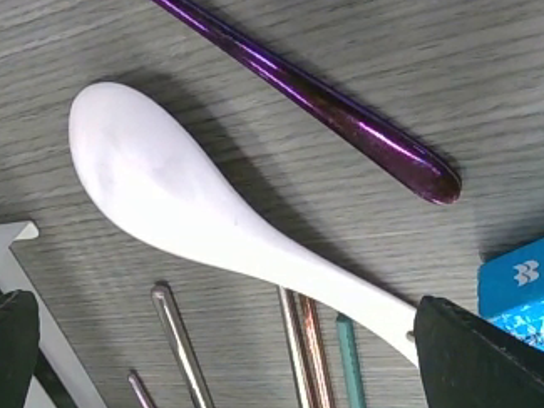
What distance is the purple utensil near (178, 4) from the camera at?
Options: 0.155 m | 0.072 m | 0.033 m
0.155 m
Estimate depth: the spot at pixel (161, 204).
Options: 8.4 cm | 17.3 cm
17.3 cm
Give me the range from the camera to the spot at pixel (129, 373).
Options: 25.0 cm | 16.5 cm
25.0 cm
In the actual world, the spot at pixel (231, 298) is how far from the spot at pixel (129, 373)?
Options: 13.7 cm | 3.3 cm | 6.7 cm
6.7 cm
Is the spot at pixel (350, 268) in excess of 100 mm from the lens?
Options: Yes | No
Yes
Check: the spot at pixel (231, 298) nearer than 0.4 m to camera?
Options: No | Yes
Yes
